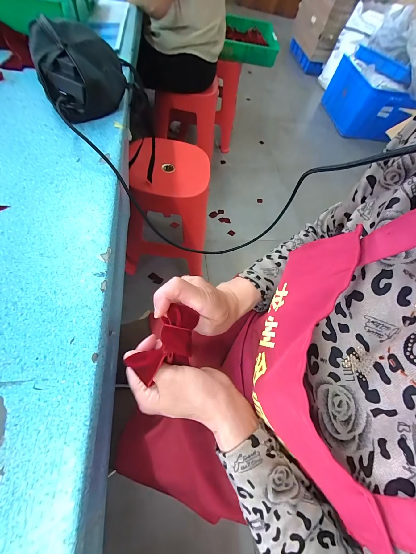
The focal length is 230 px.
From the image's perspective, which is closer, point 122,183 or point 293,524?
point 293,524

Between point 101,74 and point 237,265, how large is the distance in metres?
0.877

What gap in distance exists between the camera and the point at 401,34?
157.2 cm

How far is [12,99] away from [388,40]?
2.372 metres

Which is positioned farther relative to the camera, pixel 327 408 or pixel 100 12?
pixel 100 12

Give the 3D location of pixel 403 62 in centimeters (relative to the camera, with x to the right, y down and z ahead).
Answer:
(128.8, -141.9, 154.8)

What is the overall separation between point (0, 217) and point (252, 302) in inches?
13.80

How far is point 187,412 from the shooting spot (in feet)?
0.710

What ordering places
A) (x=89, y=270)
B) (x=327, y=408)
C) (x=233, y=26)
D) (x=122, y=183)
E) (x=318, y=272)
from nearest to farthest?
(x=327, y=408) < (x=318, y=272) < (x=89, y=270) < (x=122, y=183) < (x=233, y=26)

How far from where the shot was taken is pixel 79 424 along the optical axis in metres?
0.222

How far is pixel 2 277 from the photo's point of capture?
0.900ft

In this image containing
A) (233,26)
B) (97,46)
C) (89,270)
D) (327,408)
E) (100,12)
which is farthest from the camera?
(233,26)

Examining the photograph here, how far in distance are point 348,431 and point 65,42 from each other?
66.9 centimetres

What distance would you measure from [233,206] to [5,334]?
4.363 feet

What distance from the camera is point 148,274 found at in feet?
3.621

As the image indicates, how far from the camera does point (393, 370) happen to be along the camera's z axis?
150mm

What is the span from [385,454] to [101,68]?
0.652 m

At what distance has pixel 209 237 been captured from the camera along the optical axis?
125.3cm

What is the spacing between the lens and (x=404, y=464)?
13.1 centimetres

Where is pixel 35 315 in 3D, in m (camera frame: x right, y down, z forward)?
(-0.191, 0.043, 0.261)

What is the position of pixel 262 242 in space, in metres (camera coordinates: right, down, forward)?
(0.300, -0.191, 1.290)

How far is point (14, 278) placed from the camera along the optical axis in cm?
27.6
